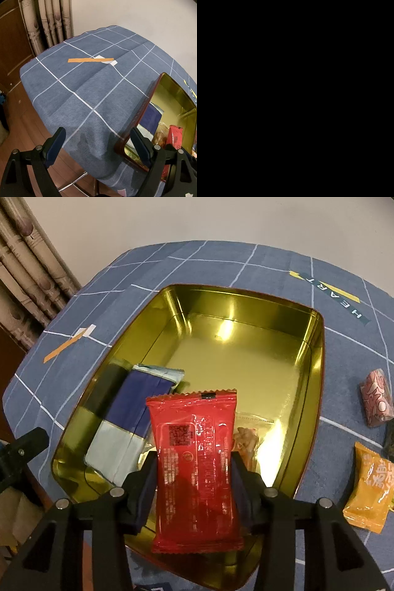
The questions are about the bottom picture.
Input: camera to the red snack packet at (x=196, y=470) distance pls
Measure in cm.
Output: 10.6 cm.
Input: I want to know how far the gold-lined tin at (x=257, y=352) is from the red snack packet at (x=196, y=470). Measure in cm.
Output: 13.7 cm.
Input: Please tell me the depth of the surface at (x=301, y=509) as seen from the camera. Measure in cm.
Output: 6.4 cm.
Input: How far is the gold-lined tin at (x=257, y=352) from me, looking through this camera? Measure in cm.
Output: 18.8 cm.
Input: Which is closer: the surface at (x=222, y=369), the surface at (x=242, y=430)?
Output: The surface at (x=242, y=430).
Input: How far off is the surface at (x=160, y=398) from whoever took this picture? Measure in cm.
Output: 12.9 cm.
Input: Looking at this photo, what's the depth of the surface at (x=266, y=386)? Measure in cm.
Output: 17.0 cm.
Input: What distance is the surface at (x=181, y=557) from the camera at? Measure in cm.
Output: 9.8 cm.
